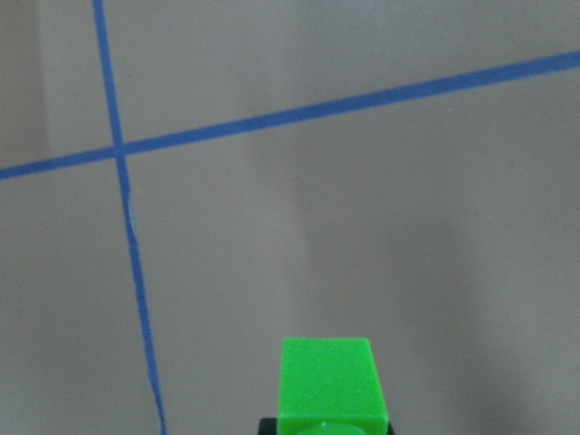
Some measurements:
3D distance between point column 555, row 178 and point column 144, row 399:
354 millimetres
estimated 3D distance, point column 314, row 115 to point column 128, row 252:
191 millimetres
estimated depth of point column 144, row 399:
356 millimetres
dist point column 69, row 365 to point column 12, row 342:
67 millimetres
